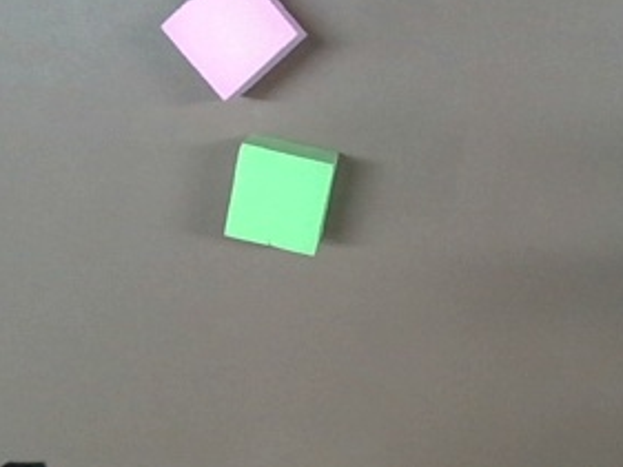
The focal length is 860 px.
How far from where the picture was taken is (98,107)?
1.961 feet

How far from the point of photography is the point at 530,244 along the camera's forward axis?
0.590 metres

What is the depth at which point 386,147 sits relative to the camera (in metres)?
0.585

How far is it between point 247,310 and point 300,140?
12.8 cm

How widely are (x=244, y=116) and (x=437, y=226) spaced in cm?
15.3

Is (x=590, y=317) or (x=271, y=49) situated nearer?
(x=271, y=49)

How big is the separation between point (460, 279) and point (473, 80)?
0.139 metres

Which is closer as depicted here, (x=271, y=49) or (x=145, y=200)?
(x=271, y=49)

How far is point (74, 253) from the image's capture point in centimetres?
62.2

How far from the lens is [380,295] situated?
60.7cm

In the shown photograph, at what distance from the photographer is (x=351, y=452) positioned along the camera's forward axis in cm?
63.4

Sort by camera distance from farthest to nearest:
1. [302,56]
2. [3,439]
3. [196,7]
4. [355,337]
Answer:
[3,439]
[355,337]
[302,56]
[196,7]

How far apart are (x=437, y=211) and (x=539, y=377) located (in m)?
0.141

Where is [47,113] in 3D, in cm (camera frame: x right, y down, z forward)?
(-18.2, -8.3, 60.2)

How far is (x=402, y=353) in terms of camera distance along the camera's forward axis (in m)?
0.615

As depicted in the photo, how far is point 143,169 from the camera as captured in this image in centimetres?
60.4

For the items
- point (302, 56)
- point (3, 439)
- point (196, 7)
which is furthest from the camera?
point (3, 439)

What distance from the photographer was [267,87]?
584mm

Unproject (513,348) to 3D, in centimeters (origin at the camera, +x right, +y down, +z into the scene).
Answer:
(14.3, 8.1, 60.7)

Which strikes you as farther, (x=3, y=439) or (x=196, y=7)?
(x=3, y=439)

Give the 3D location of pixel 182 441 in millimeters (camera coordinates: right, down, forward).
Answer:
(-94, 153, 645)

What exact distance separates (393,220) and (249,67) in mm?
148

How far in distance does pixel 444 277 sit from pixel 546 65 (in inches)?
6.36
